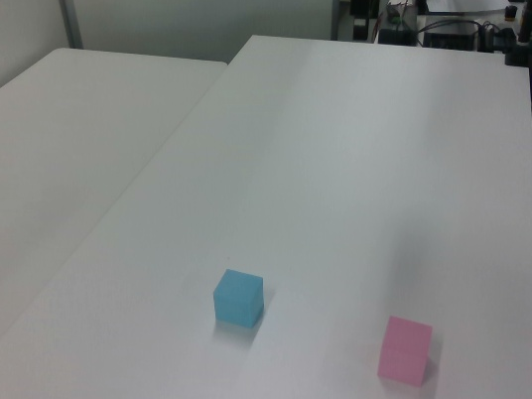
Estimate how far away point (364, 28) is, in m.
0.909
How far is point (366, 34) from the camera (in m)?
0.917
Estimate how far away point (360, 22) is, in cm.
91.0
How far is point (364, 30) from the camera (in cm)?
91.3
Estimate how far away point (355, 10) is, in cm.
88.0
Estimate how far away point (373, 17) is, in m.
0.991
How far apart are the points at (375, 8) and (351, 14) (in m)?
0.123
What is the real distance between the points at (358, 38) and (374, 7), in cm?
9.9
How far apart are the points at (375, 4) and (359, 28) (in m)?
0.100
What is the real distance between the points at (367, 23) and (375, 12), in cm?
9.5
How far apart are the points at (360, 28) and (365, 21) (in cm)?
1.2
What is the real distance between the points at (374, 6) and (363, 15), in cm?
12.0
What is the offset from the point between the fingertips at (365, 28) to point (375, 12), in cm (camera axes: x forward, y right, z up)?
2.3, 2.2, 3.2
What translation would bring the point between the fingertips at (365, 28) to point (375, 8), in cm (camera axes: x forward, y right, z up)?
1.9, 2.1, 3.8
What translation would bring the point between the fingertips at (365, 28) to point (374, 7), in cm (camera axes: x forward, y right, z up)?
1.9, 1.9, 3.9
